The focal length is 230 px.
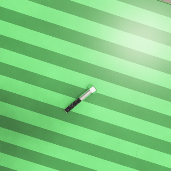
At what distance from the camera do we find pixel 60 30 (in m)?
0.345

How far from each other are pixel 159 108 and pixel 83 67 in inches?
5.15

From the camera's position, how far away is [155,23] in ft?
1.143

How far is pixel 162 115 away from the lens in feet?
1.191

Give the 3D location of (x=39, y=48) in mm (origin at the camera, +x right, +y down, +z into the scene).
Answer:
(-68, -54, 347)

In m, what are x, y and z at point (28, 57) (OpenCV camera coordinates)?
(-0.085, -0.041, 0.347)

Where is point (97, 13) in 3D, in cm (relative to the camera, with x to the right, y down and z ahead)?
(1.7, -10.5, 34.4)

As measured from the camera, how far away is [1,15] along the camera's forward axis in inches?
13.38

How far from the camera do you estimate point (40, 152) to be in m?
0.363

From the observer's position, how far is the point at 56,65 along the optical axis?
35.0 cm

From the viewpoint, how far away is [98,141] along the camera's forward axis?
36.4 cm

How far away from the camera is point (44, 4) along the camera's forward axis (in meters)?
0.340

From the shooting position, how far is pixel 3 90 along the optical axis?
35.1cm

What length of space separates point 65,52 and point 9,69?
8.8cm
